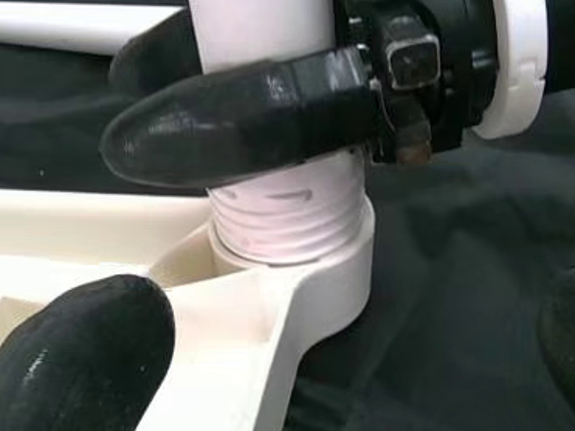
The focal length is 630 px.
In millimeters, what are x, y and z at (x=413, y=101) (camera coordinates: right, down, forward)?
(30, -27, 152)

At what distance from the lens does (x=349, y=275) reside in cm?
19.3

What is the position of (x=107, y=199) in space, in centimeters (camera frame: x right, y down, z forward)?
(-6.0, -0.5, 21.0)

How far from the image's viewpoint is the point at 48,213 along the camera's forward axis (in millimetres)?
211

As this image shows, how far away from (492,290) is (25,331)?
0.187 meters

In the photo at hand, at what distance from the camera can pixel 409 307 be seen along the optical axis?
0.728ft

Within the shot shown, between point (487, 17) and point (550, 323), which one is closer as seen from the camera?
point (550, 323)

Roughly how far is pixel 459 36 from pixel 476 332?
10.5cm

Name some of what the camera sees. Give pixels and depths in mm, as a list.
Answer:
- round corner socket (321, 289): 188 mm

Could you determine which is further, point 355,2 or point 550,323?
point 355,2

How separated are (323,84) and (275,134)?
1.6cm

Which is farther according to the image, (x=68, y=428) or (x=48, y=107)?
(x=48, y=107)

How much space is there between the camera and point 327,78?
0.146 metres

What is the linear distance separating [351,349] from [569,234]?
0.358ft

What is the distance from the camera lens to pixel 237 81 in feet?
0.476

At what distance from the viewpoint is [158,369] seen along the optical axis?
0.095 meters

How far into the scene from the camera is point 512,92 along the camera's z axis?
0.155 metres

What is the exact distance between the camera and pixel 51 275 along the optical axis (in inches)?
8.38
